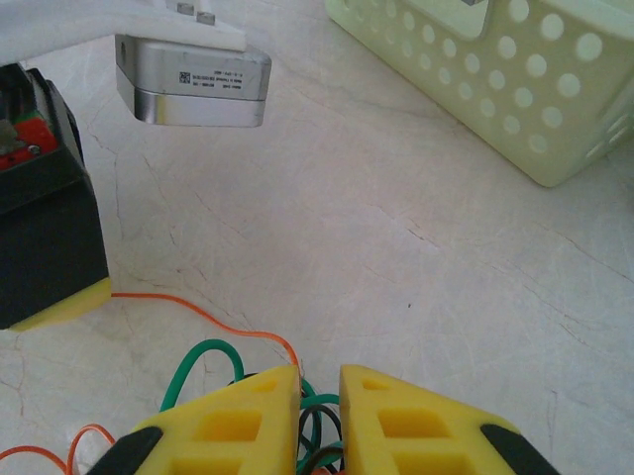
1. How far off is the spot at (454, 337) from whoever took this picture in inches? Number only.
6.0
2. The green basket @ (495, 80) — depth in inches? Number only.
6.6
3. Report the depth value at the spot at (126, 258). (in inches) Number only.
7.4
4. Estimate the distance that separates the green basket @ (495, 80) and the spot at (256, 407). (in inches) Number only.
6.6
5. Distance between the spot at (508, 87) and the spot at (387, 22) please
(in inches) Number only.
3.2
